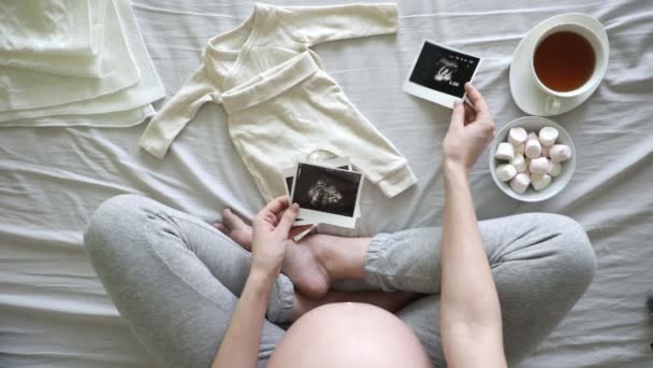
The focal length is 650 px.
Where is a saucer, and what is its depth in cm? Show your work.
Pixel: (525, 74)
Opposite edges: (518, 105), (589, 15)
Span in pixels = sqrt((589 - 518)**2 + (105 - 15)**2) = 115 px
Real span ~ 15.0 cm
Distance from the camera = focal length * real span / span in pixels = 650 * 15.0 / 115 = 84.8 cm
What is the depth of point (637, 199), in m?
0.856
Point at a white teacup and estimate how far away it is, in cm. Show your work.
Pixel: (591, 81)
Opposite edges: (549, 113), (589, 28)
Span in pixels = sqrt((589 - 549)**2 + (113 - 28)**2) = 94 px
Real span ~ 11.9 cm
Distance from the camera = focal length * real span / span in pixels = 650 * 11.9 / 94 = 82.3 cm
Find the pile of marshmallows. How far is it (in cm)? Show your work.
Pixel: (533, 159)
Opposite edges: (496, 172), (567, 145)
Span in pixels = sqrt((567 - 496)**2 + (172 - 145)**2) = 76 px
Real span ~ 9.6 cm
Distance from the camera = focal length * real span / span in pixels = 650 * 9.6 / 76 = 82.1 cm
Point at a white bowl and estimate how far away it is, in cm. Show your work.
Pixel: (554, 181)
Opposite edges: (520, 118), (548, 198)
Span in pixels = sqrt((548 - 520)**2 + (198 - 118)**2) = 85 px
Real span ~ 10.8 cm
Distance from the camera = focal length * real span / span in pixels = 650 * 10.8 / 85 = 82.6 cm
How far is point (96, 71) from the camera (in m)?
0.873
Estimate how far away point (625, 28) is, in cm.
86.0
